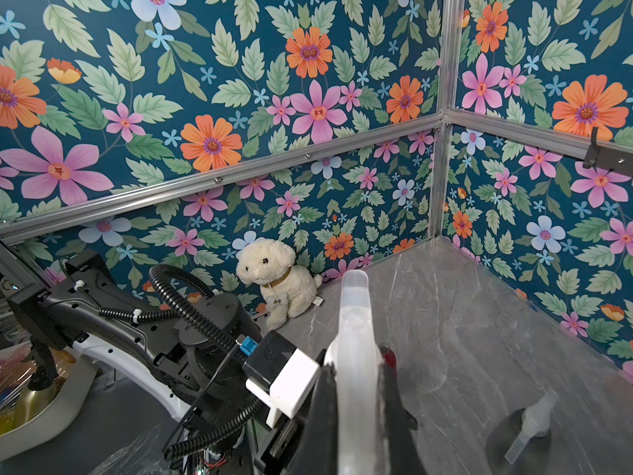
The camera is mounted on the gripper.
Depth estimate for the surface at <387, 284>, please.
roughly 795mm
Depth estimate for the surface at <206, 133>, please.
roughly 589mm
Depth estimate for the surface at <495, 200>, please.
roughly 669mm
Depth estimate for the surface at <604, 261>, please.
roughly 471mm
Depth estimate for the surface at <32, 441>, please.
roughly 617mm
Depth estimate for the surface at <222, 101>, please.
roughly 573mm
